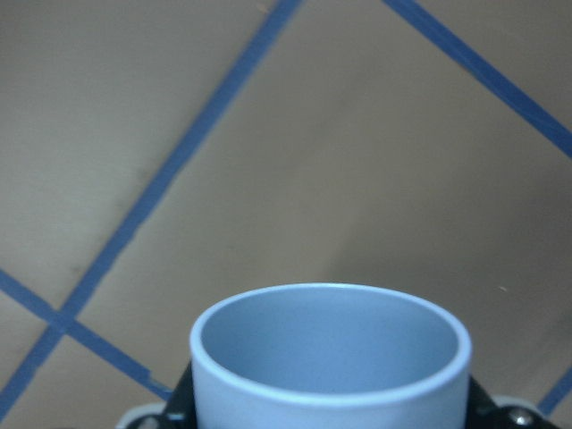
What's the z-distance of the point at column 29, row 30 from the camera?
Somewhere near 20.8 centimeters.
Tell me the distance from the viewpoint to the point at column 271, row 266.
Estimated at 22.0 centimeters.
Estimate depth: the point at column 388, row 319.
The depth is 14.8 centimeters.
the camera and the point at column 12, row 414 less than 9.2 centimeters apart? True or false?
False.
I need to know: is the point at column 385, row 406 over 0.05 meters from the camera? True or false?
True.
